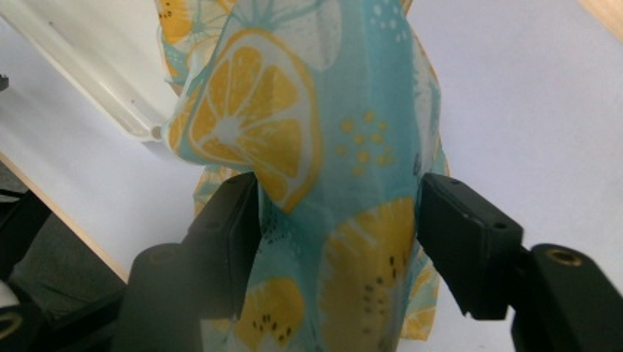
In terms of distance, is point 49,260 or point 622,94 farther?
point 49,260

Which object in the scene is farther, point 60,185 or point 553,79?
point 60,185

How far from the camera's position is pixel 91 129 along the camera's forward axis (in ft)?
1.083

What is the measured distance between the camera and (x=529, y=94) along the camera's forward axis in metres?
0.301

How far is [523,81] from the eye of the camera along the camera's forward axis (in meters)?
0.301

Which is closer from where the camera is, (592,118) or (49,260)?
(592,118)

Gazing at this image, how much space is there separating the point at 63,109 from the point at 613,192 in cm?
55.4

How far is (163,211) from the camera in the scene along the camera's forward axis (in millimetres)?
331

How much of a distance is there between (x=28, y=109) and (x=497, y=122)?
47.8cm

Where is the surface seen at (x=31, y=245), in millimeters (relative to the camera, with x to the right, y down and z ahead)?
(-419, 105, 475)

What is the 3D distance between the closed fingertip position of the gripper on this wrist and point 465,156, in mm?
243

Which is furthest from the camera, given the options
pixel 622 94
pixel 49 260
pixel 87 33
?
pixel 49 260

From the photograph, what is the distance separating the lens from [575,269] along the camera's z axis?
0.203 feet

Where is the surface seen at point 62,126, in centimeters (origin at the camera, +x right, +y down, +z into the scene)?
(-26.1, -5.1, 33.3)

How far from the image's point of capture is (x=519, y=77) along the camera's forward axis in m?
0.301

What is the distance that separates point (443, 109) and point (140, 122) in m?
0.302

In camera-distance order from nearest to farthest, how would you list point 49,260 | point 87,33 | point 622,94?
point 622,94 → point 87,33 → point 49,260

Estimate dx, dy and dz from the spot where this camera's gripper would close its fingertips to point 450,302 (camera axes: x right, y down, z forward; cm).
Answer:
(13.1, 12.2, 20.7)

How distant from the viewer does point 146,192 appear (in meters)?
0.331

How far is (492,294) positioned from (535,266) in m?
0.013

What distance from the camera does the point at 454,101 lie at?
30.6 cm

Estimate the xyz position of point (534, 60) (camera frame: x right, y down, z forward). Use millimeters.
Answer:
(211, -109, 299)

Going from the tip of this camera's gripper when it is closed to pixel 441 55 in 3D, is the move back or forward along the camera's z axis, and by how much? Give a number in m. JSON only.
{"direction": "forward", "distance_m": 0.192}

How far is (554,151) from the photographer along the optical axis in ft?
0.996

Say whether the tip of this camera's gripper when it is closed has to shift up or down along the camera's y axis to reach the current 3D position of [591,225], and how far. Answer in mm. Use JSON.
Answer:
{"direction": "down", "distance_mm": 41}

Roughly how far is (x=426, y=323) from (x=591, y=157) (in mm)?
222

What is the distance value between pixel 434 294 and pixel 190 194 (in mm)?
256
